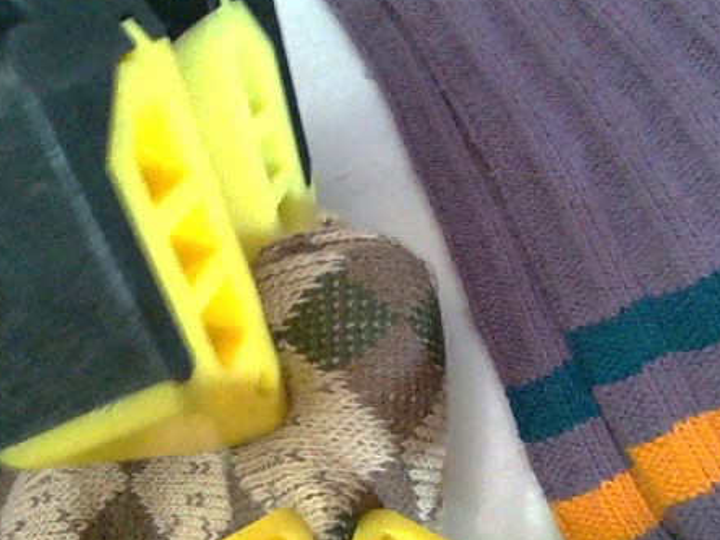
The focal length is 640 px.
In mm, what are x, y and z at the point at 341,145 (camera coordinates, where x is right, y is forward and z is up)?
(-4, 145, 28)

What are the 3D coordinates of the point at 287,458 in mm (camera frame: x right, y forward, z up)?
(-11, 92, -28)

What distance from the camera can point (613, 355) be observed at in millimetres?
100

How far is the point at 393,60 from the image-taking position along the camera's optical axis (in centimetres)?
14.4

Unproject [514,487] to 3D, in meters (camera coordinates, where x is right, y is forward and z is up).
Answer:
(0.025, 0.104, -0.036)

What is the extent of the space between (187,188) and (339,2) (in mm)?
104

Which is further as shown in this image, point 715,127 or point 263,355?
point 715,127

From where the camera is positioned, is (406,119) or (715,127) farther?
(406,119)

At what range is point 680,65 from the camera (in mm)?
113

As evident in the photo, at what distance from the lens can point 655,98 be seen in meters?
0.113

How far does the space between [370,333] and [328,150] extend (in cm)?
6.0

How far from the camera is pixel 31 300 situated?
59 mm

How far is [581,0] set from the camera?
12.5 centimetres

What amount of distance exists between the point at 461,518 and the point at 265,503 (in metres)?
0.035

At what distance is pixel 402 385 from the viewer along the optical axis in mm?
97

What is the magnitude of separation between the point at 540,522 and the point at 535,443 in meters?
0.012

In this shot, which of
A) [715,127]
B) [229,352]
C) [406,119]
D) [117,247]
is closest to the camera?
[117,247]

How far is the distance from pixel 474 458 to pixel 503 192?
0.048 m

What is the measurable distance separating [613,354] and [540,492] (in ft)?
0.082

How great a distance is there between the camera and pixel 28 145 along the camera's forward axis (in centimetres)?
5.0

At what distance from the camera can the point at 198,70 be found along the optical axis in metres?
0.087

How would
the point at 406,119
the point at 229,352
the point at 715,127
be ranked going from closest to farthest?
the point at 229,352 < the point at 715,127 < the point at 406,119
